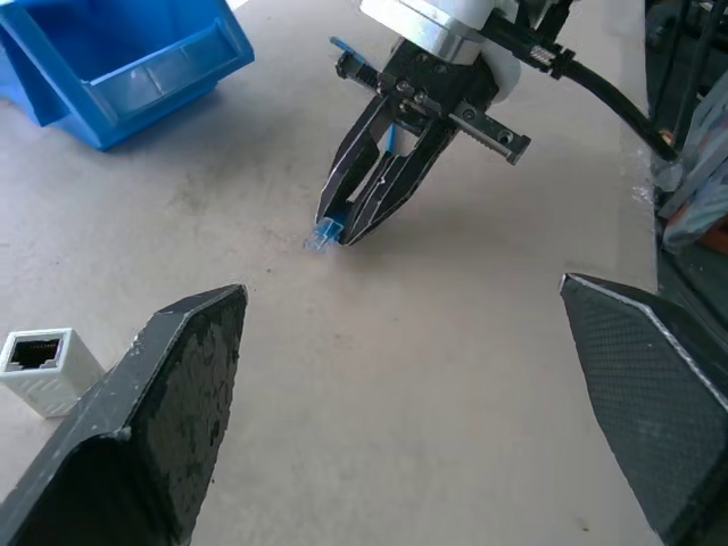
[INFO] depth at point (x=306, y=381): 18 centimeters
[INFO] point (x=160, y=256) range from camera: 21 centimeters
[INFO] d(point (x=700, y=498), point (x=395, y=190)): 17 centimeters
